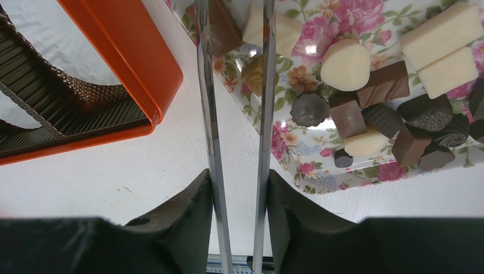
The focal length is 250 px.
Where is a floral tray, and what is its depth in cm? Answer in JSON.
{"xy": [372, 21], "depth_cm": 15.3}
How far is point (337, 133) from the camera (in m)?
0.224
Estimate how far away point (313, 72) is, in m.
0.183
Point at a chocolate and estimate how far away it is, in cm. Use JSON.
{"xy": [385, 88], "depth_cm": 16.8}
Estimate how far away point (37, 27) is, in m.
0.180
